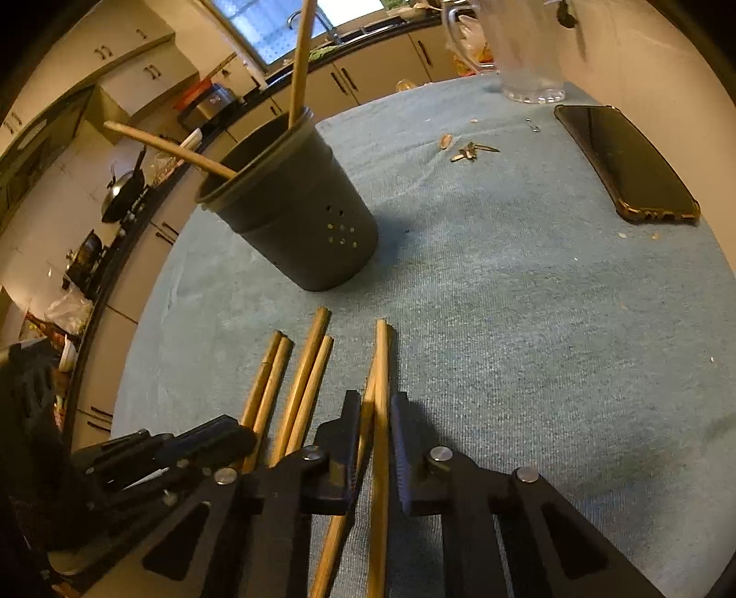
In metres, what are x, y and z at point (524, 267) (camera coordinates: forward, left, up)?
(0.133, -0.080, 0.031)

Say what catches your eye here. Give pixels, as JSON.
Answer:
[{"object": "pitcher", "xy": [528, 50]}, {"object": "phone", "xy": [625, 161]}]

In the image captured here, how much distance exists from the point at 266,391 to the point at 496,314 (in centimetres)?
14.0

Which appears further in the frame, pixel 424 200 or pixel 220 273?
pixel 220 273

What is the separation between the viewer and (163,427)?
0.211m

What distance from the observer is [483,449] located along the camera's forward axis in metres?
0.106

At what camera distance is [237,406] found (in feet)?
0.579

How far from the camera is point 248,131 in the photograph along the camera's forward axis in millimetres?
1164

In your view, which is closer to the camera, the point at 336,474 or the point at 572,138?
the point at 336,474

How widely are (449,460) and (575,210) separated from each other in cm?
16.0

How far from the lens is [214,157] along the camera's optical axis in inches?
43.36

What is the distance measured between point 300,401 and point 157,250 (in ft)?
3.745

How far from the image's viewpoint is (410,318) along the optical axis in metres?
0.150

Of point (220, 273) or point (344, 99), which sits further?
point (344, 99)

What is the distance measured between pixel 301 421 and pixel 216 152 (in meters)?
1.565

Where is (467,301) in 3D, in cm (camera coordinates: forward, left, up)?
(13.9, -4.8, 1.2)

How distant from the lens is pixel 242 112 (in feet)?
3.458

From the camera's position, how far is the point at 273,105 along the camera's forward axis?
1.034m
